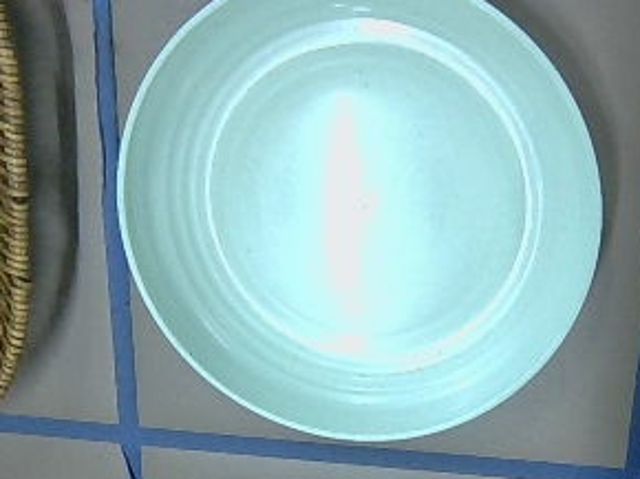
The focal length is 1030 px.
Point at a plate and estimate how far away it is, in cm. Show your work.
Pixel: (363, 182)
Endpoints: (139, 90), (579, 310)
Apparent span = √((579 − 139)² + (310 − 90)²) = 492 px
Physical span ≈ 19.7 cm
Depth = focal length × physical span / apparent span = 1030 × 19.7 / 492 = 41.2 cm
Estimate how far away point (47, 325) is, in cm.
47.6
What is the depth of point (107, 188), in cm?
44.9
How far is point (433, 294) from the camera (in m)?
0.442
